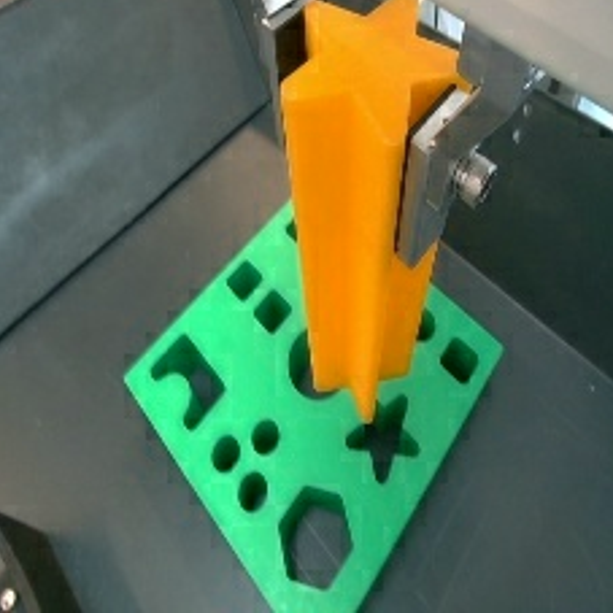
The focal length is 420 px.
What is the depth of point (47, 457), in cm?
37.9
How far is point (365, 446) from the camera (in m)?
0.360
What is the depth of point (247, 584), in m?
0.329
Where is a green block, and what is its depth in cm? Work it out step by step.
Position in the image: (484, 355)
Edge pixels: (158, 338), (426, 489)
Span in the image = √((426 − 158)² + (489 − 338)²) = 308 px
Actual span ≈ 24.4 cm
Depth = focal length × actual span / span in the image = 420 × 24.4 / 308 = 33.3 cm
